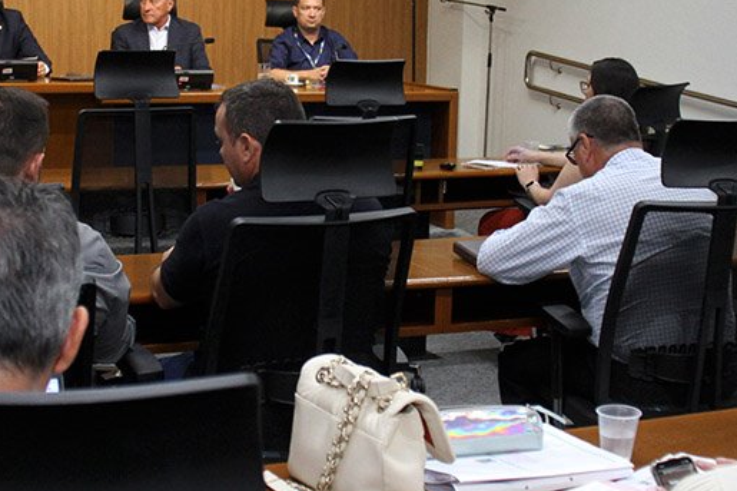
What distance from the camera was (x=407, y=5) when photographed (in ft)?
38.7

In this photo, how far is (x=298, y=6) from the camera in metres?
8.24

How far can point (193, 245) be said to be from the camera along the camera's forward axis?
10.8ft

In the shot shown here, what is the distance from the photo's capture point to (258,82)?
147 inches

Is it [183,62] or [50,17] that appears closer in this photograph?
[183,62]

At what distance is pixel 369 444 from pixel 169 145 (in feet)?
15.8

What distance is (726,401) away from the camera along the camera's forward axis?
3.79m

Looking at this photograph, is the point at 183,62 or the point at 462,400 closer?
the point at 462,400

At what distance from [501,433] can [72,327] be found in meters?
1.05

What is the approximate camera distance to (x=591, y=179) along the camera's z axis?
3.87m

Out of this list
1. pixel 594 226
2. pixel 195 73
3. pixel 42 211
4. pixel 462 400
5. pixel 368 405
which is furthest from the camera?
pixel 195 73

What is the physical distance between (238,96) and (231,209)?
433 mm

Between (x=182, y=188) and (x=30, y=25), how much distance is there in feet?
16.4

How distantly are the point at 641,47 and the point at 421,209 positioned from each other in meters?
3.76

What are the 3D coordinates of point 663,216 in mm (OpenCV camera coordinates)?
(753, -73, 3628)

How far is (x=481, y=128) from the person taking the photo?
37.1ft

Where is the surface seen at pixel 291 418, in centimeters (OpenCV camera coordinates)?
(-17, 38, 311)

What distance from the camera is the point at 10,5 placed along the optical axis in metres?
10.4

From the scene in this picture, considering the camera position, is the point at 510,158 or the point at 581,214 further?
the point at 510,158

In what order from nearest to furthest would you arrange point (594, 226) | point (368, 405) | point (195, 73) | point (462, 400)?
point (368, 405)
point (594, 226)
point (462, 400)
point (195, 73)

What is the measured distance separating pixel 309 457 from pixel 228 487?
3.43 feet

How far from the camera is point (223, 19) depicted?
11.2 m

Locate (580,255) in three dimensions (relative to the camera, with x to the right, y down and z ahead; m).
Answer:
(0.57, 0.03, 3.83)
